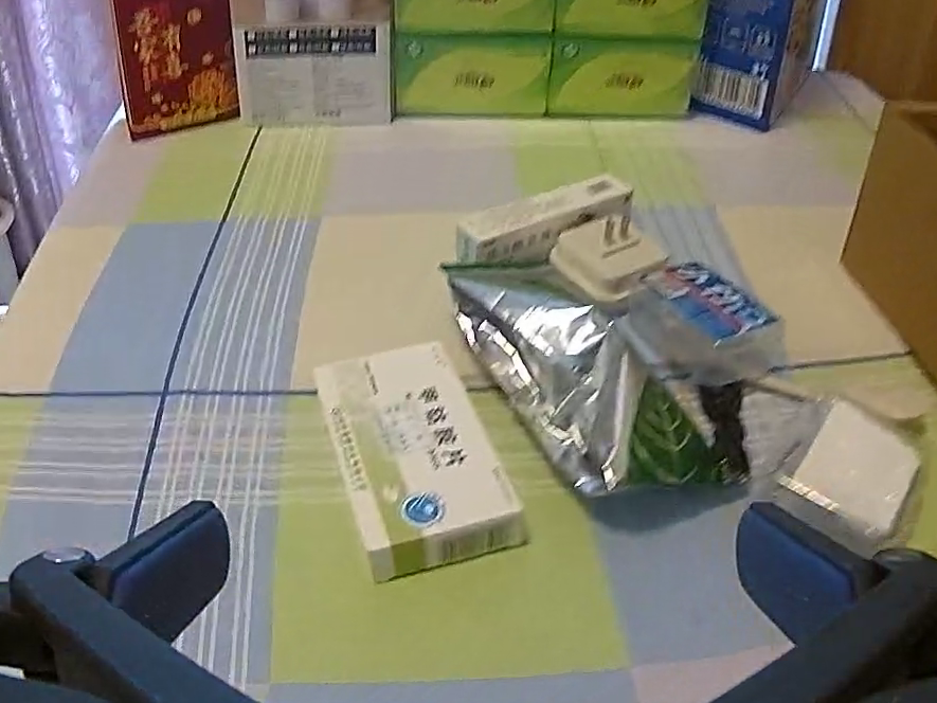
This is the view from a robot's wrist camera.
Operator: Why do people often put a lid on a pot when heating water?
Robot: A lid traps heat and steam, so the water boils sooner.
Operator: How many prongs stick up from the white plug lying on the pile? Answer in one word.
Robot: Two
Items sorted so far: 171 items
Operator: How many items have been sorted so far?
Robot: So far, 171 items have been sorted.
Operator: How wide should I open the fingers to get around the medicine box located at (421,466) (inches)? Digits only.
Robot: 2.7
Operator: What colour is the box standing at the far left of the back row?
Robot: Red with gold
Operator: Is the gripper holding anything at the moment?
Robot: No, its jaws are open and empty.
